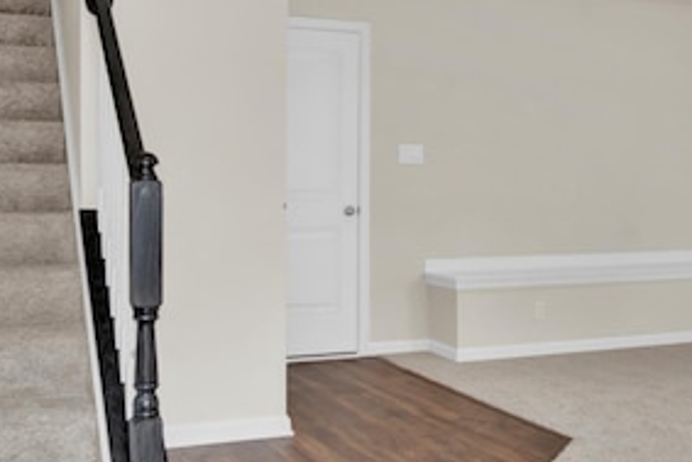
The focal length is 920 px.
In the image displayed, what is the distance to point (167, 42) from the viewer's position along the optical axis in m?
3.79

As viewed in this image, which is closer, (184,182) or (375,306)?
(184,182)

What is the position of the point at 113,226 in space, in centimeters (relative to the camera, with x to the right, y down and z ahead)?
(-76, -2, 311)

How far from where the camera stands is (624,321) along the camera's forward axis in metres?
6.11

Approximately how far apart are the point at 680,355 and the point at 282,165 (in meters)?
3.22

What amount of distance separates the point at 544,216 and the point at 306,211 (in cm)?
175

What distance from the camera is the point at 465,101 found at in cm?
610

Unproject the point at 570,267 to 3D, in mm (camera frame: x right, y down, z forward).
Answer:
(1558, 253, 6249)

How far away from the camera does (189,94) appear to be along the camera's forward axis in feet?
12.6

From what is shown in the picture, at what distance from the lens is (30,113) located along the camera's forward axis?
13.3ft

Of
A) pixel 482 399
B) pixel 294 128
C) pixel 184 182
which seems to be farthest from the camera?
pixel 294 128

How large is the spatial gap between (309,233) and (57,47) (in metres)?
1.95

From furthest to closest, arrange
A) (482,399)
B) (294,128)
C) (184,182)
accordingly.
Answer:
(294,128)
(482,399)
(184,182)

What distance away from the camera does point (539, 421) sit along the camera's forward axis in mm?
4184

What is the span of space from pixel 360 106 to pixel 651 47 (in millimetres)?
2349

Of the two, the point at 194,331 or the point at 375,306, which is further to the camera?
the point at 375,306

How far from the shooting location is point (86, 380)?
117 inches

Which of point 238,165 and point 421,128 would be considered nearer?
point 238,165

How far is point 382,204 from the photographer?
590 centimetres

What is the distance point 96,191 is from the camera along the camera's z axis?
3388 mm

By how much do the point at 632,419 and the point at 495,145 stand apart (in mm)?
2483

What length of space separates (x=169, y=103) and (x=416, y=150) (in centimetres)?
247

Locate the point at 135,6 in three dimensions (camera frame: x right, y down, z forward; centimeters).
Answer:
(-83, -90, 376)
